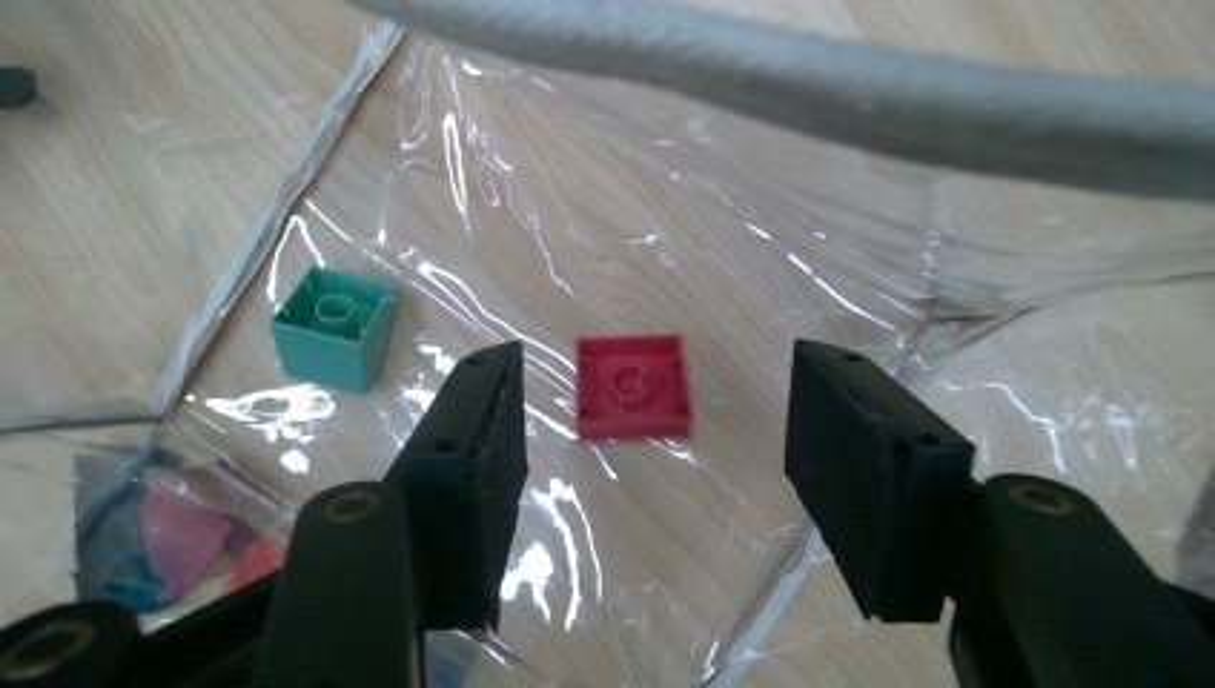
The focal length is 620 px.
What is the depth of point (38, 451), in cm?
24.4
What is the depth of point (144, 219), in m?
0.243
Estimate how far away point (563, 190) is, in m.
0.237
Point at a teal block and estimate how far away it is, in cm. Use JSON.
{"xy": [336, 322], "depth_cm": 21.6}
